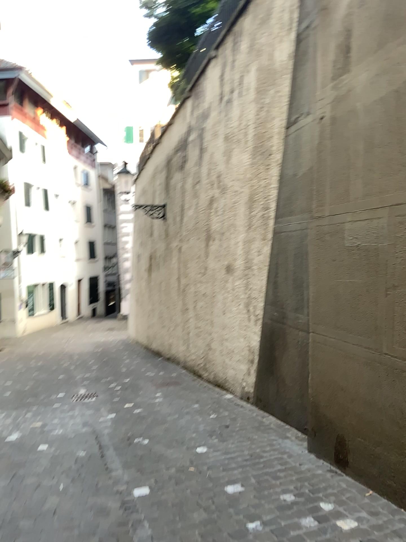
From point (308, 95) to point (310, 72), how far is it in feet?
0.57

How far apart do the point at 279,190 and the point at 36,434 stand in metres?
3.55

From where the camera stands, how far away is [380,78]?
269 centimetres

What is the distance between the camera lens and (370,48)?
9.16 ft

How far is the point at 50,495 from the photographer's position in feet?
10.4

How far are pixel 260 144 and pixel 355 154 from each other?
2140 mm

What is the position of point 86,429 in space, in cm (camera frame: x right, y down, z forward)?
(-123, 175, 479)

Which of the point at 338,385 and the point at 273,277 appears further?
the point at 273,277

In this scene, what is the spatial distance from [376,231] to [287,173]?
1.58m

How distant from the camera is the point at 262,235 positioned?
487 centimetres

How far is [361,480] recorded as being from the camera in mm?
2900

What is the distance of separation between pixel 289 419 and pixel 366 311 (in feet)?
5.71

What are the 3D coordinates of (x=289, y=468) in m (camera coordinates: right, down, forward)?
(0.65, 1.51, 3.34)

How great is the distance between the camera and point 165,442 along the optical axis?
419cm

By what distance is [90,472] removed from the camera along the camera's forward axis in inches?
142

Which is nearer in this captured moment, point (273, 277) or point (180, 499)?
point (180, 499)

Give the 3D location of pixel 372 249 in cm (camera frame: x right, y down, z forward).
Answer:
(105, -9, 278)

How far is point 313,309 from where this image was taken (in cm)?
342

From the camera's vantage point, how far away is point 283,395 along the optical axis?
14.1ft

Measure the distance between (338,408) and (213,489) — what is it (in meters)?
1.03
